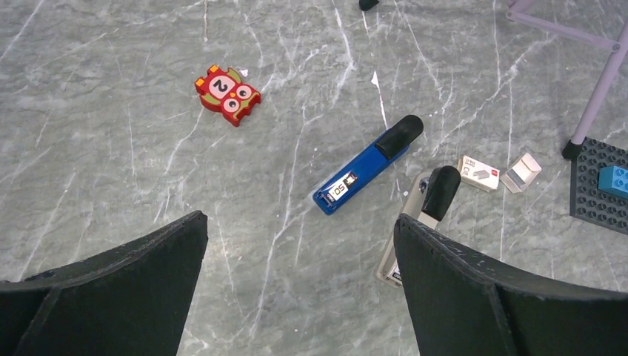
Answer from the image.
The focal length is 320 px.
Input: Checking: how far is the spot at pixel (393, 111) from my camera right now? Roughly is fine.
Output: Approx. 44 centimeters
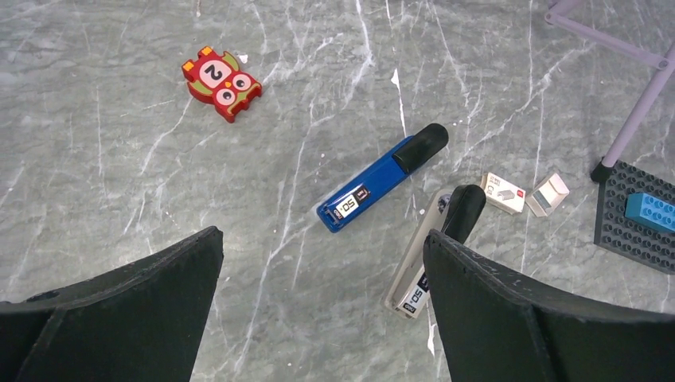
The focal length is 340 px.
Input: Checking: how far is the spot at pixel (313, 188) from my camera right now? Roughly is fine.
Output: Approx. 36 centimeters
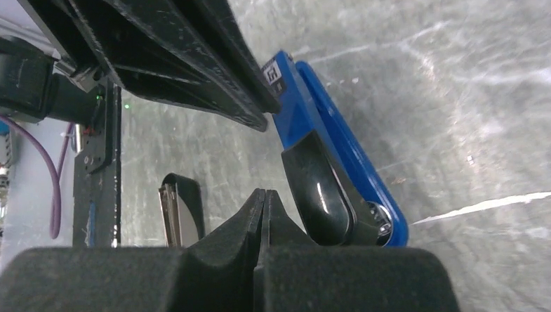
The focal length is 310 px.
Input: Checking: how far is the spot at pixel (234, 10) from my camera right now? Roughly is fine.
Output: Approx. 31 centimeters
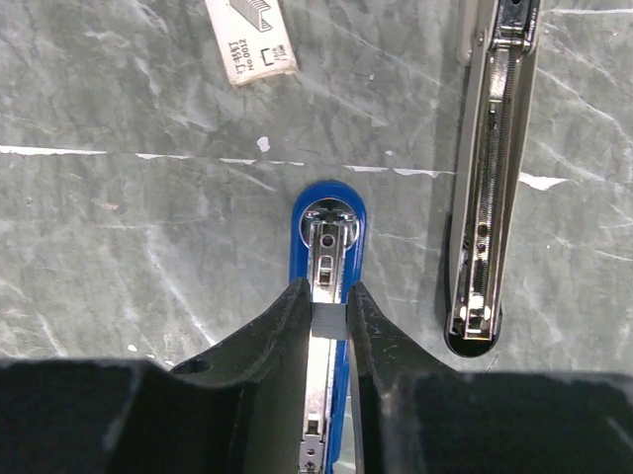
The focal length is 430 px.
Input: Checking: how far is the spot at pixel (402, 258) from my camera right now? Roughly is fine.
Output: Approx. 22 centimeters
